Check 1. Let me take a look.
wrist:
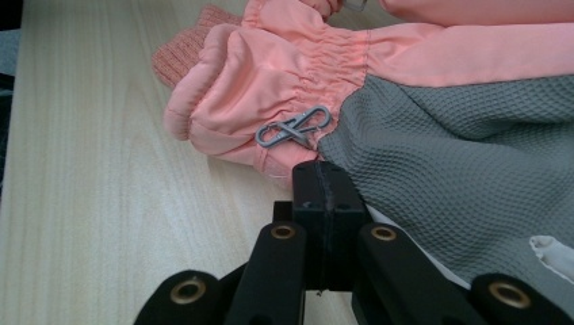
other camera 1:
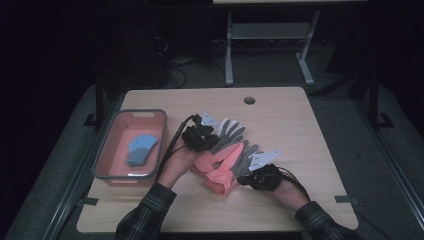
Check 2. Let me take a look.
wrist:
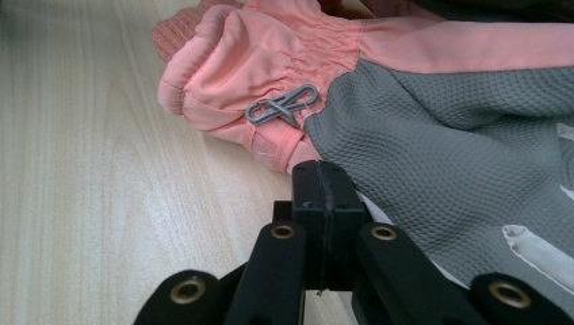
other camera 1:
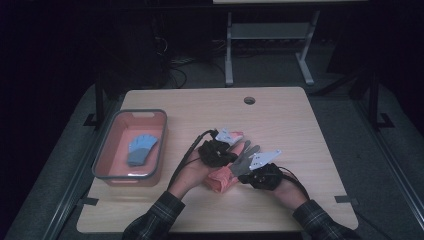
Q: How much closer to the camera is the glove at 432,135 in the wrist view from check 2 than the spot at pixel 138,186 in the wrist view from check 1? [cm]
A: 5.1 cm.
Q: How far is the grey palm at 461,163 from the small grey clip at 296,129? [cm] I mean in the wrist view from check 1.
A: 5.3 cm.
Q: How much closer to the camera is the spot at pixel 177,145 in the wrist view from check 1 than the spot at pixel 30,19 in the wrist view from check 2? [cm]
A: 6.5 cm.
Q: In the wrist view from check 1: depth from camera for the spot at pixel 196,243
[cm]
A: 12.5 cm.
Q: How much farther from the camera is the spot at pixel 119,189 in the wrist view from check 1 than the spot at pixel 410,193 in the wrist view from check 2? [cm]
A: 5.6 cm.
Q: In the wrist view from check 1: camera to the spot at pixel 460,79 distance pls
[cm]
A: 9.2 cm.
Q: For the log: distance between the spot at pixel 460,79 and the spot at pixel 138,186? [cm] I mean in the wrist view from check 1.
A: 14.0 cm.
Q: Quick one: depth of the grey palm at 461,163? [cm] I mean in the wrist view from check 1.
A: 8.5 cm.
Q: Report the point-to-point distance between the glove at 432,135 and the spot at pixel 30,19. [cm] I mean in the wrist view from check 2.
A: 28.1 cm.
